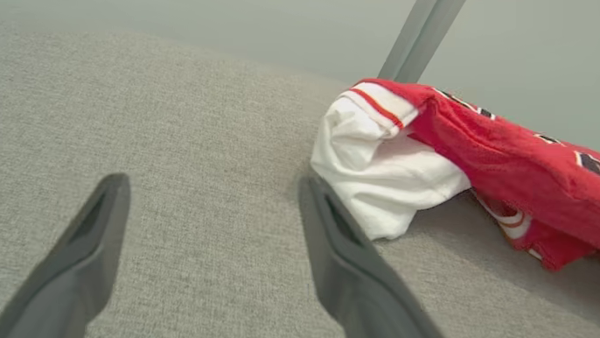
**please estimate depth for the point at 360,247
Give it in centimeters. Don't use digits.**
nine centimetres

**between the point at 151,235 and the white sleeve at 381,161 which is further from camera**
the white sleeve at 381,161

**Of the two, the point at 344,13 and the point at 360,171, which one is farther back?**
the point at 344,13

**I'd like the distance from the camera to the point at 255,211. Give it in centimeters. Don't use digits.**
twenty-five centimetres

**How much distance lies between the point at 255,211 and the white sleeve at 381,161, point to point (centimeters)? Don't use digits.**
eight centimetres

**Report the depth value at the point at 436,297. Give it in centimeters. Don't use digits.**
twenty-five centimetres

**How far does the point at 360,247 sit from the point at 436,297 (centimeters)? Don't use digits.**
eighteen centimetres

